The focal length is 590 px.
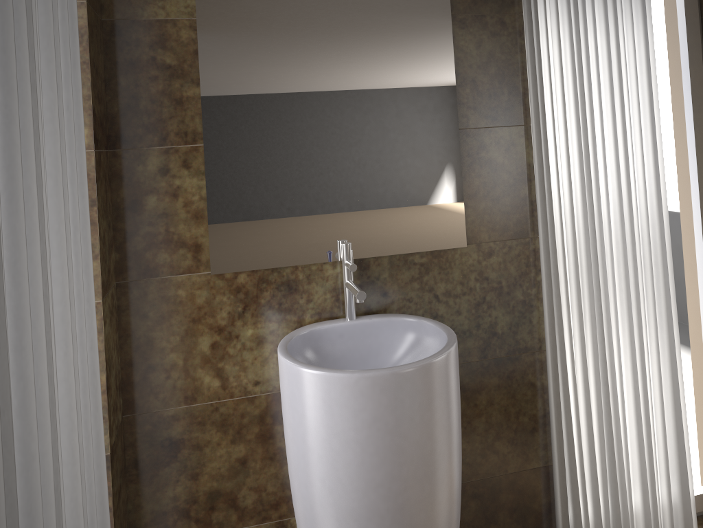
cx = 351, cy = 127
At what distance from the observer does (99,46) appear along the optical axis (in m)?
1.56

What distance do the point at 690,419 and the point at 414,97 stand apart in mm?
2335

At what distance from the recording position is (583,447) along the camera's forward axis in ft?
6.08

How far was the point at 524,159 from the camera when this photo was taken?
6.20ft

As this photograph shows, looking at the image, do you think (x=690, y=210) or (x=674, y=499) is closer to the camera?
(x=674, y=499)

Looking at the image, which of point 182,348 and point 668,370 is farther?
point 668,370

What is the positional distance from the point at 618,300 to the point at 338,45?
1226 millimetres

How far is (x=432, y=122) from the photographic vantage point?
182 centimetres

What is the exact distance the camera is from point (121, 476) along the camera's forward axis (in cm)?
152

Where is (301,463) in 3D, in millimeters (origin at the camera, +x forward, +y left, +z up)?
(1379, 117, -779)

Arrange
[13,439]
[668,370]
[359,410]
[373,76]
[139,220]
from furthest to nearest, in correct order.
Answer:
[668,370], [373,76], [139,220], [359,410], [13,439]

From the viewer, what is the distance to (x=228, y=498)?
1.65 metres

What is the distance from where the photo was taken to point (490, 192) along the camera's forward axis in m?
1.86

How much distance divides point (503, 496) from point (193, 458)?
952 millimetres

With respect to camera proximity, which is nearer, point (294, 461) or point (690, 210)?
point (294, 461)

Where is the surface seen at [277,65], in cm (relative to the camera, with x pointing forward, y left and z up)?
(172, 21, 18)

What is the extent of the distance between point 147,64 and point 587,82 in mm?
1352

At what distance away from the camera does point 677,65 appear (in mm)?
2333

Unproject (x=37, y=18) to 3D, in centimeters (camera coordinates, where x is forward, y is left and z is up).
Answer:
(87, 46, 16)

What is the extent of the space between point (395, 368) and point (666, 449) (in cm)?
121

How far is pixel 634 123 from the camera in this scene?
1957mm

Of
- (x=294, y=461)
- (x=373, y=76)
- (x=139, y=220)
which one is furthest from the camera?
(x=373, y=76)

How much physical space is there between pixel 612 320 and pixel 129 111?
5.32 feet
